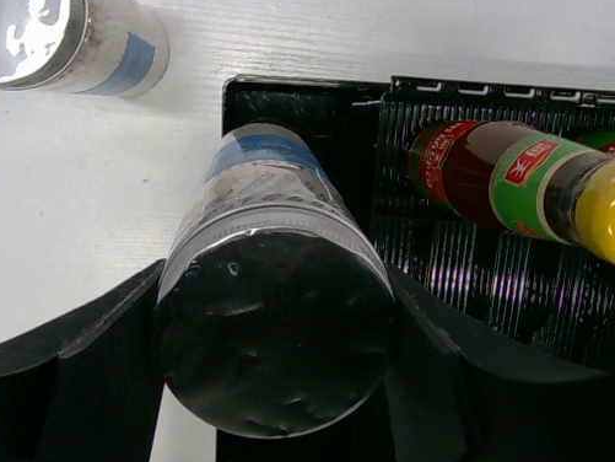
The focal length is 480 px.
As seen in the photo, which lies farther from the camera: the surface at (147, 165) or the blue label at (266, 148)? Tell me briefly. The surface at (147, 165).
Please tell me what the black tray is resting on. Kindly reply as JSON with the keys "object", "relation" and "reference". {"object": "black tray", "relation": "on", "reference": "white surface"}
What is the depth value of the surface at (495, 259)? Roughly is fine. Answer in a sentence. The depth is 13 in.
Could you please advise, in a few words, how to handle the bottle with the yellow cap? Grip gently and avoid dropping it.
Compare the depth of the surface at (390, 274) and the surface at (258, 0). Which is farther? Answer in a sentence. The surface at (258, 0) is more distant.
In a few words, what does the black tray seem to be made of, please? Shiny black plastic
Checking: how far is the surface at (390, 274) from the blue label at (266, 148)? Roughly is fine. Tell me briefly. About 3 in apart.
